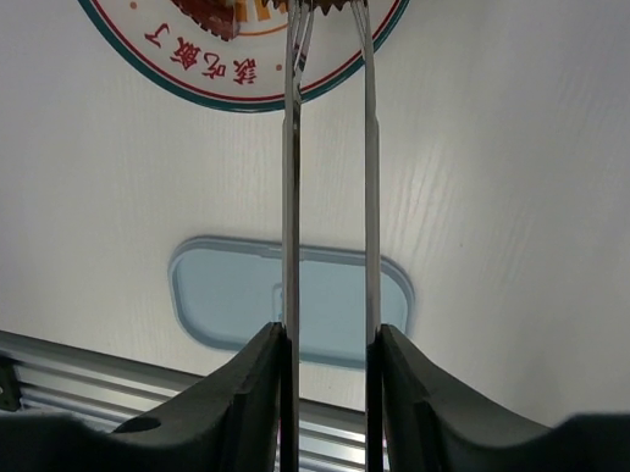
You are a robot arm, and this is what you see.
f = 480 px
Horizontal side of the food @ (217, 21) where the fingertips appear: right
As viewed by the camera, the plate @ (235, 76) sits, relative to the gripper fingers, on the left.
